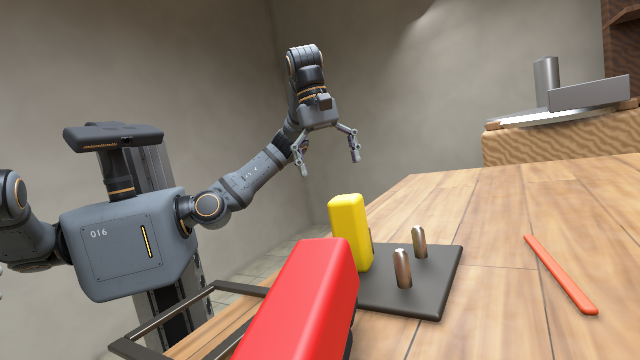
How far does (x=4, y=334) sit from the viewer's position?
1.57 meters

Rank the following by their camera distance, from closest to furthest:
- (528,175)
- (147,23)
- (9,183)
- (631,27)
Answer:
(9,183) < (528,175) < (631,27) < (147,23)

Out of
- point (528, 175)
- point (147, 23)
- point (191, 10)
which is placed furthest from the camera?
point (191, 10)

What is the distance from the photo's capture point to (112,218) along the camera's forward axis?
74.1 centimetres

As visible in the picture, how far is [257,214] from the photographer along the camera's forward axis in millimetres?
3155

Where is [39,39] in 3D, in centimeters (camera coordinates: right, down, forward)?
(-168.2, -84.2, 179.2)

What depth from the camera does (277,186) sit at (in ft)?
11.34

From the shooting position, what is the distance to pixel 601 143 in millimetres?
1500

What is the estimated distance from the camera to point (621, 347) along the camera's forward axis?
0.927 ft

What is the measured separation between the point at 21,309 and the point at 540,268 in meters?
2.36

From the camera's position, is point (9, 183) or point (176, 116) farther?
point (176, 116)

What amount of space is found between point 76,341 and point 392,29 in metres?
3.46

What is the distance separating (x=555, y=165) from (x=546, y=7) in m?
2.00

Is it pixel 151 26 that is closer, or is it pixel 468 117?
pixel 151 26

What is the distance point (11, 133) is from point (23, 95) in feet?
0.76

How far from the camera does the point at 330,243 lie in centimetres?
33.7

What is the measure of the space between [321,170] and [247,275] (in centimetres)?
153.8

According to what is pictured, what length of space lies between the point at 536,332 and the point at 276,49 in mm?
3845

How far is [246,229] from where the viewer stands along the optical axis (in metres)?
3.01

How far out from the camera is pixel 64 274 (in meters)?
1.80

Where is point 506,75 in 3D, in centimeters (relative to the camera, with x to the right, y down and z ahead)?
(157.0, -88.0, 251.6)

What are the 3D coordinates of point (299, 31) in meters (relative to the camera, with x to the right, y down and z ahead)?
(-0.236, -1.711, 3.443)

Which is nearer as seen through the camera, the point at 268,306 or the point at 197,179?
the point at 268,306
